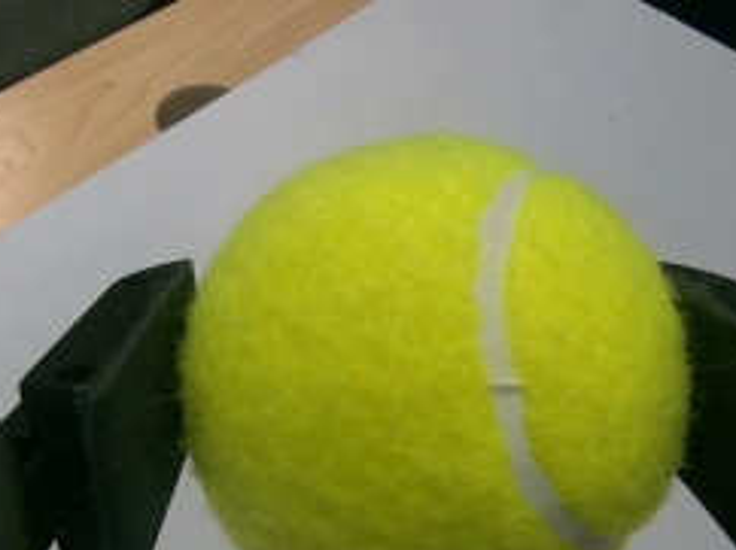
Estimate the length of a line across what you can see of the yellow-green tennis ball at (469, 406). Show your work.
Physical size ≈ 6.7 cm
Edge pixels: (209, 276), (658, 501)
Size in the image = √((658 − 209)² + (501 − 276)²) = 502 px
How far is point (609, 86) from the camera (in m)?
0.37
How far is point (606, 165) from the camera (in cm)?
33.4
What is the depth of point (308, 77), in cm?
34.3
